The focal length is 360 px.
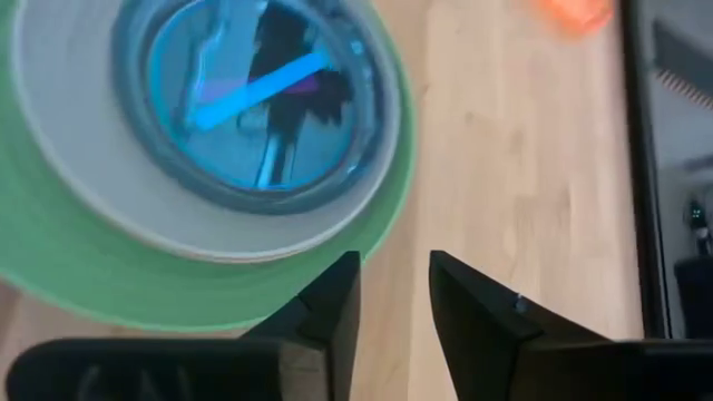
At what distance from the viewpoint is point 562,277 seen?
34.6cm

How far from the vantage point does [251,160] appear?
0.684 ft

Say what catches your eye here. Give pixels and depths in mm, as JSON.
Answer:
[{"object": "pale plate", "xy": [77, 145], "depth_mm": 155}, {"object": "small blue plate", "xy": [251, 106], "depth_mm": 213}, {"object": "large green plate", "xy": [67, 262], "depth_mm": 154}]

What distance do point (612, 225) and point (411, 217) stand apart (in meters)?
0.260

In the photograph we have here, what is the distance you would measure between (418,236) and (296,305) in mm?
222

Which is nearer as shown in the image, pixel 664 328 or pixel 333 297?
pixel 333 297

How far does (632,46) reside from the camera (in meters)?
0.458

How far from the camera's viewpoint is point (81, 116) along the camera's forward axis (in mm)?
159

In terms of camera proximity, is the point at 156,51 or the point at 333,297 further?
the point at 156,51

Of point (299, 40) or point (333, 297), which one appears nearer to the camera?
point (333, 297)

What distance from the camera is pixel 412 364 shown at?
0.870 ft

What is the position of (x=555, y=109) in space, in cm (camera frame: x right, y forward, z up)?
(20.9, 38.0, 9.9)

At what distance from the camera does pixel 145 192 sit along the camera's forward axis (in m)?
0.169

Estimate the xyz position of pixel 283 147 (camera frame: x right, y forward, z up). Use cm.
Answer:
(-4.5, 21.9, 3.4)

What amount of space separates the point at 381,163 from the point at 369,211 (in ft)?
0.104

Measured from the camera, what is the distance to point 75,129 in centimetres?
15.6

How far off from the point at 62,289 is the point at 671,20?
0.707 m

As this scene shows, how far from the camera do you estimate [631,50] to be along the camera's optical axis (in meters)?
0.459
